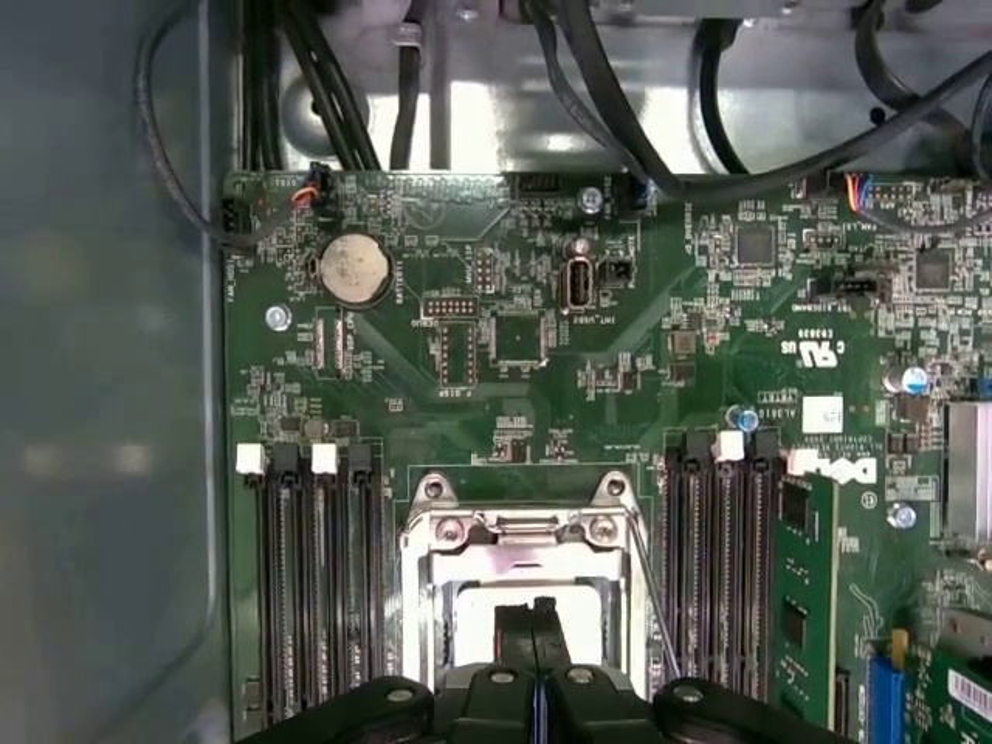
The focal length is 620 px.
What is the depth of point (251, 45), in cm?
19.6
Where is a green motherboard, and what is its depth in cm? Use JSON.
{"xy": [529, 334], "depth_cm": 18.8}
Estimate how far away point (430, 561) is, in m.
0.183
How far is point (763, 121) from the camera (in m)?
0.202
